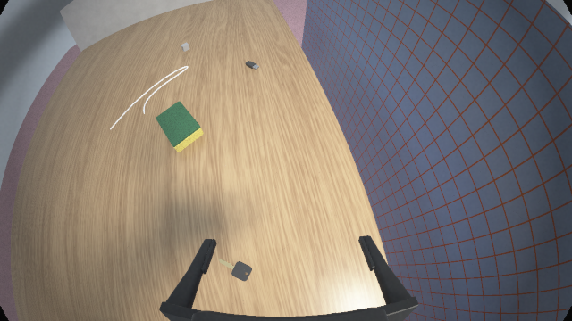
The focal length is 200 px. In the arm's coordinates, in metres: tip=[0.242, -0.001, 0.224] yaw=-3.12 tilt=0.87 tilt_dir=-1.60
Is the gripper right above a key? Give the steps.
Key: pixel (239, 269)
Where the gripper would land if lowered straight down: (281, 248)
Offset right in the image ~ -0.059 m
Offset up in the image ~ -0.032 m
Image right, in the arm's axes = (cos(yaw), sin(yaw)) = (cos(-3.12), sin(-3.12)) = (-1.000, -0.022)
Image up, in the arm's axes = (-sin(yaw), cos(yaw)) = (0.022, -1.000)
Move = offset right * image right + offset up * image up = -0.059 * (-1.000, -0.022) + (-0.032) * (0.022, -1.000) = (0.058, 0.033) m
New position = tip + move = (0.242, -0.001) + (0.058, 0.033) = (0.300, 0.032) m
Length of the move = sqrt(0.058**2 + 0.033**2) = 0.067 m
Lined up (within 0.02 m)? 0.067 >= 0.02, so no
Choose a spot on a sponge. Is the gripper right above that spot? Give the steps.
Sponge: pixel (179, 126)
Where the gripper would land if lowered straight down: (281, 248)
Offset right in the image ~ -0.180 m
Offset up in the image ~ 0.193 m
Image right, in the arm's axes = (cos(yaw), sin(yaw)) = (cos(-3.12), sin(-3.12)) = (-1.000, -0.022)
Image up, in the arm's axes = (-sin(yaw), cos(yaw)) = (0.022, -1.000)
Move = offset right * image right + offset up * image up = -0.180 * (-1.000, -0.022) + 0.193 * (0.022, -1.000) = (0.184, -0.189) m
New position = tip + move = (0.242, -0.001) + (0.184, -0.189) = (0.426, -0.190) m
Length of the move = sqrt(0.184**2 + (-0.189)**2) = 0.264 m
Lined up (within 0.02 m)? 0.264 >= 0.02, so no
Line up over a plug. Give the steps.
Plug: pixel (252, 65)
Where the gripper would land if lowered straight down: (281, 248)
Offset right in the image ~ -0.063 m
Offset up in the image ~ 0.380 m
Image right, in the arm's axes = (cos(yaw), sin(yaw)) = (cos(-3.12), sin(-3.12)) = (-1.000, -0.022)
Image up, in the arm's axes = (-sin(yaw), cos(yaw)) = (0.022, -1.000)
Move = offset right * image right + offset up * image up = -0.063 * (-1.000, -0.022) + 0.380 * (0.022, -1.000) = (0.071, -0.379) m
New position = tip + move = (0.242, -0.001) + (0.071, -0.379) = (0.313, -0.380) m
Length of the move = sqrt(0.071**2 + (-0.379)**2) = 0.386 m
Lined up to begin with (within 0.02 m)? 0.386 >= 0.02, so no
